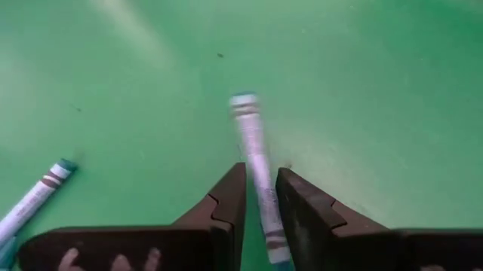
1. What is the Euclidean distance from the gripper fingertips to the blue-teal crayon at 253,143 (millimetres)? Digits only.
18
